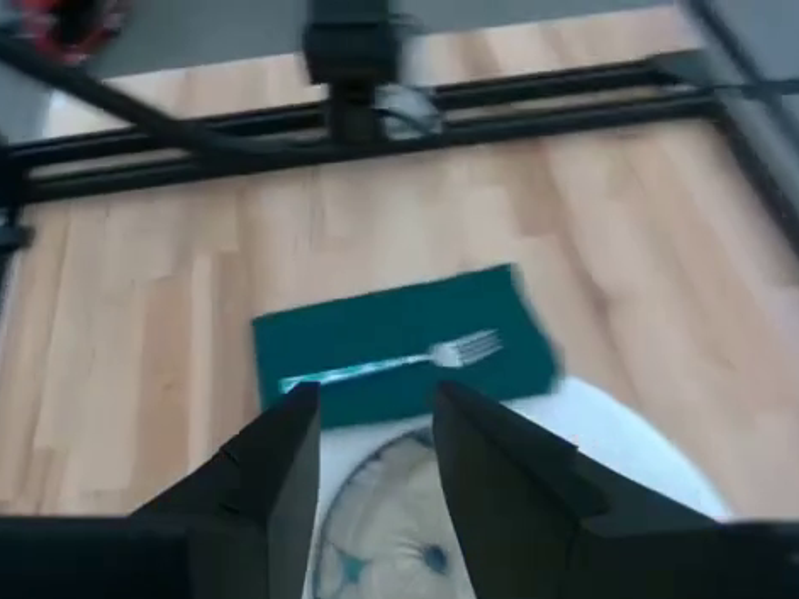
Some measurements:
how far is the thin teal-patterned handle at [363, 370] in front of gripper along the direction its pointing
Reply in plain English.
Measured along the approach axis, the fingertips are short of the thin teal-patterned handle at [363, 370] by 0.309 meters.
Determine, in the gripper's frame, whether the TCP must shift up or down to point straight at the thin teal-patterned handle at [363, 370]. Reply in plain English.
In the gripper's frame, the vertical direction toward the thin teal-patterned handle at [363, 370] is down.
